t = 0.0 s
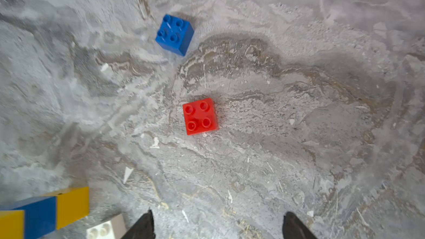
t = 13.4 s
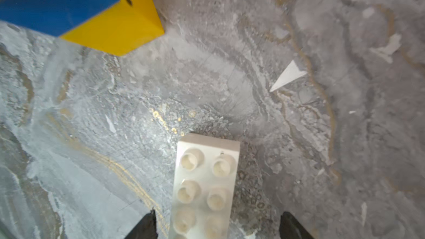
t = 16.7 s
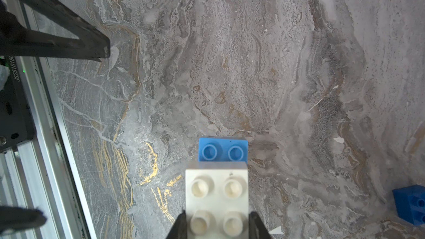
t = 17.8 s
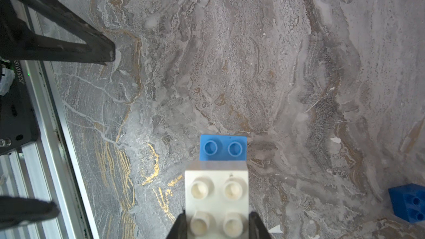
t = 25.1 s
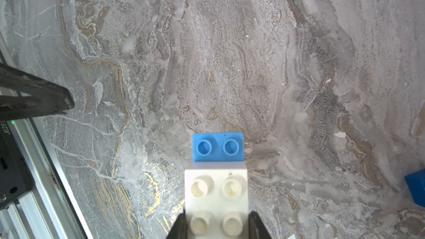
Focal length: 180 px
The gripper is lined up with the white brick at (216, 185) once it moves 0.2 cm left and 2.1 cm up.
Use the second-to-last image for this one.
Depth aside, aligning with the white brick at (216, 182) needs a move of 0.2 cm left and 2.2 cm up.
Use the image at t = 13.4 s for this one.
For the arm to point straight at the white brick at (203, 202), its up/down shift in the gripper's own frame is 1.1 cm up.
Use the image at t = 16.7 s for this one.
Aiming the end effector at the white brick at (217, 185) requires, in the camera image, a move up.
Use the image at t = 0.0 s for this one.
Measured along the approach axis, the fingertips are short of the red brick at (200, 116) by 11.1 cm.
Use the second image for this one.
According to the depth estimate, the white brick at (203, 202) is 9.4 cm from the camera.
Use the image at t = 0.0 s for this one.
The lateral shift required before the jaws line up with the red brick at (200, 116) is 2.2 cm left.
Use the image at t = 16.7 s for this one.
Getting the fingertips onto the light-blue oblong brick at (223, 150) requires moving 0.2 cm right, 2.3 cm up and 2.9 cm forward.
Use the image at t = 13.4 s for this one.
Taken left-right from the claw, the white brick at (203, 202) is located 0.9 cm left.
